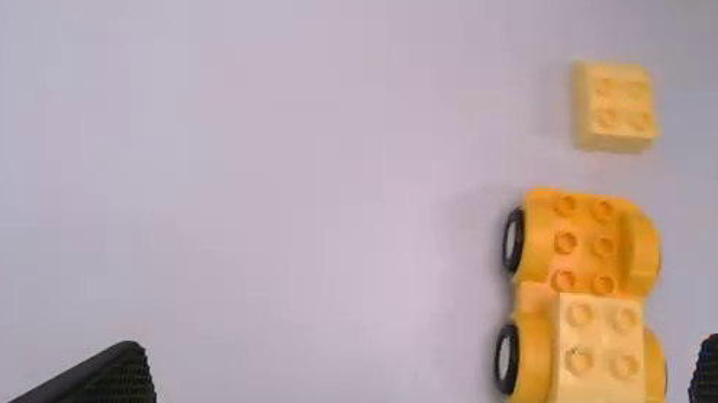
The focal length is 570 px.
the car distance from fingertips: 14.6 cm
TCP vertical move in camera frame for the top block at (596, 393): down
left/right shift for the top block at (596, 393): right: 6.0 cm
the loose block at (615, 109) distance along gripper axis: 17.6 cm
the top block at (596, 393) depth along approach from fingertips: 6.9 cm
